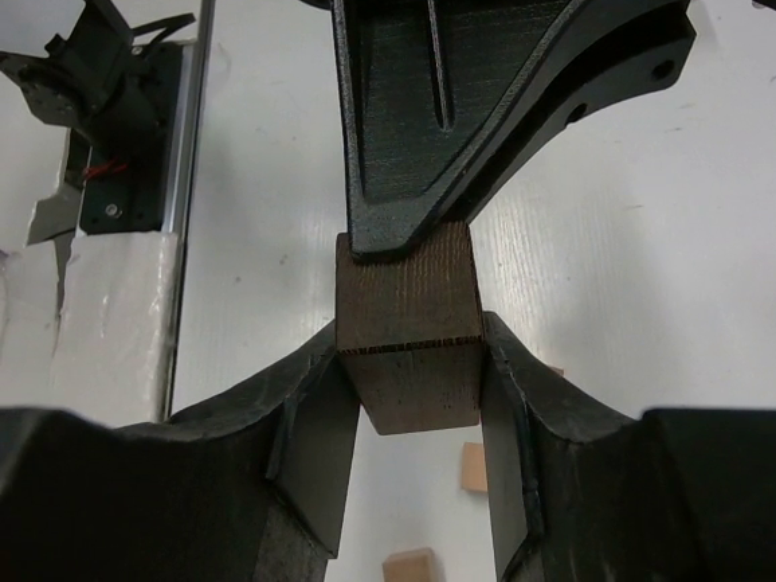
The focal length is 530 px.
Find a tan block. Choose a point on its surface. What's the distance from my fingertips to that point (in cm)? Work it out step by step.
Where the fingertips would meet: pixel (421, 322), depth ≈ 14.9 cm
Tan block: pixel (473, 450), depth ≈ 35.4 cm
Ahead = object depth - fingertip depth = 35.4 - 14.9 = 20.5 cm
Right of the fingertips ≈ 2.7 cm
Down from the fingertips ≈ 11.2 cm
Distance = √(ahead² + right² + down²) = √(20.5² + 2.7² + 11.2²) = 23.5 cm
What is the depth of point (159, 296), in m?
0.429
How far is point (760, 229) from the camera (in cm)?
42.6
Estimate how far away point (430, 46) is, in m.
0.128
